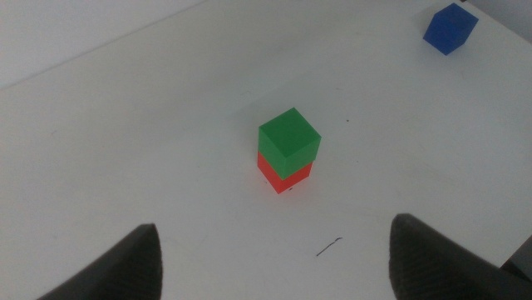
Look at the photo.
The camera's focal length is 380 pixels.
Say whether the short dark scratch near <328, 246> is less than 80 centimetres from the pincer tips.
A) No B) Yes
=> B) Yes
